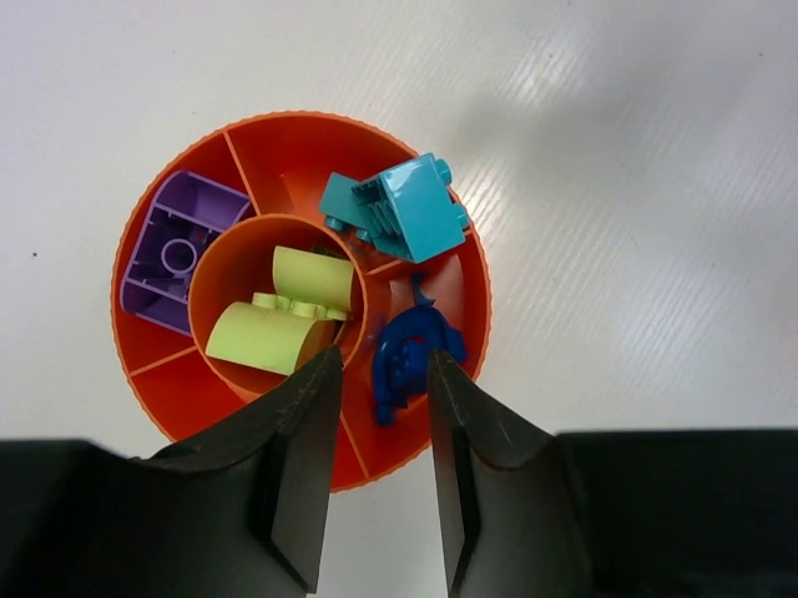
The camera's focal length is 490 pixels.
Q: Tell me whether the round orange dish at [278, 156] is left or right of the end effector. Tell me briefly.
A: Left!
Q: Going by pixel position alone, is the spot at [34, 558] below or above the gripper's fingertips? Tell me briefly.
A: The spot at [34, 558] appears below the gripper's fingertips in the 2D image.
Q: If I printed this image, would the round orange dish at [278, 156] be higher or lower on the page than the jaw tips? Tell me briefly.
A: In the image, the round orange dish at [278, 156] appears higher than the jaw tips.
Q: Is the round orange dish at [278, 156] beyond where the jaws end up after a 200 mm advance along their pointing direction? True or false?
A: False
